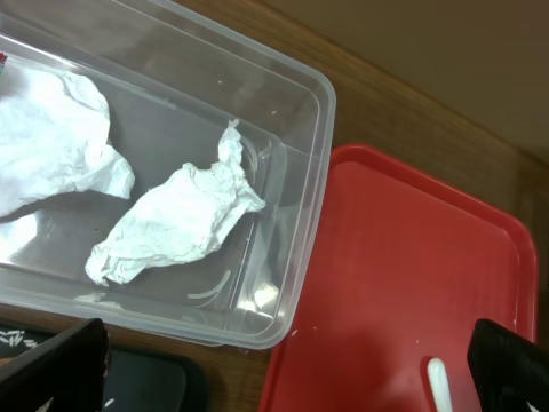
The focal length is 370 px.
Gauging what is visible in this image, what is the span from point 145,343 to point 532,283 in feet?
1.366

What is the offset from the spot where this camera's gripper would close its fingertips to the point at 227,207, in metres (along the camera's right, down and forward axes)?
(-0.040, -0.033, 0.195)

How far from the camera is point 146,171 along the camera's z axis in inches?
11.90

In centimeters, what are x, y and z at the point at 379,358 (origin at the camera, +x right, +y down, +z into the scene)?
(9.7, 14.2, 33.8)

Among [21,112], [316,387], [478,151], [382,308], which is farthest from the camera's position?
[478,151]

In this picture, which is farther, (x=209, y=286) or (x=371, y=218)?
(x=371, y=218)

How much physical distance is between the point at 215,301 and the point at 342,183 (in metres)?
0.164

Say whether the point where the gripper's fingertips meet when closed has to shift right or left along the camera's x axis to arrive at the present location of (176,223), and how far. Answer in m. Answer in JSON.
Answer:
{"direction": "left", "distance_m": 0.076}

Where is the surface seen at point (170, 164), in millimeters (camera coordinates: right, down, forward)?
(-85, -34, 310)

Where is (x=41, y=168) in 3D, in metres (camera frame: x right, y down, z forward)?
(-0.159, -0.025, 0.259)

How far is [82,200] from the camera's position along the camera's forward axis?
282 millimetres

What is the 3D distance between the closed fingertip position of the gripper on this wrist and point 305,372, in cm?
24.3

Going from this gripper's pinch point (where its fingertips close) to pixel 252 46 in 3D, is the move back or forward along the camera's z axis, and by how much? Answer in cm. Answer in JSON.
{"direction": "forward", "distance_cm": 14.9}

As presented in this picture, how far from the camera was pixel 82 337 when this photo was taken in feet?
0.282

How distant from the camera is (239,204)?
0.968ft

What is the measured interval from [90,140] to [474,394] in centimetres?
42.3

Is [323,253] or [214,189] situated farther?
[323,253]

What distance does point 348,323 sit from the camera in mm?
335

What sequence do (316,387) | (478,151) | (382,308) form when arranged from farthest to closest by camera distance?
(478,151)
(382,308)
(316,387)

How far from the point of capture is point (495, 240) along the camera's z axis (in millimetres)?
420

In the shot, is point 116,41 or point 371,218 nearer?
point 116,41

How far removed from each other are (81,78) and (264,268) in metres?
0.203

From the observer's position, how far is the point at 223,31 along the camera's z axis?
24.0 centimetres

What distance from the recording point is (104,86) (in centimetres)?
30.4

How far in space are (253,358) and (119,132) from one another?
8.34 inches

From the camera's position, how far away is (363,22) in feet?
1.209

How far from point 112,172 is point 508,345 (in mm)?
267
